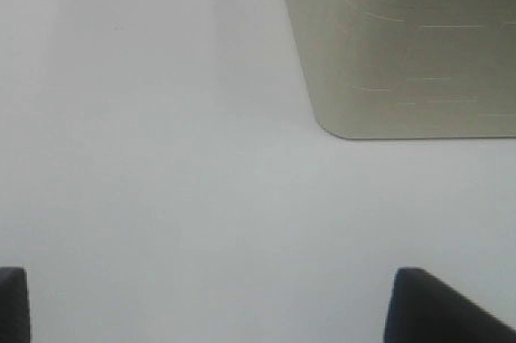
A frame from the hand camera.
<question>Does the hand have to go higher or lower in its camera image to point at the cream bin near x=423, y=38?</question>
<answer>up</answer>
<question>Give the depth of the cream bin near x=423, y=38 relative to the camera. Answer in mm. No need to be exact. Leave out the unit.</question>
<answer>397</answer>
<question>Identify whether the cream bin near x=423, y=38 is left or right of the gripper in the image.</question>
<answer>right</answer>
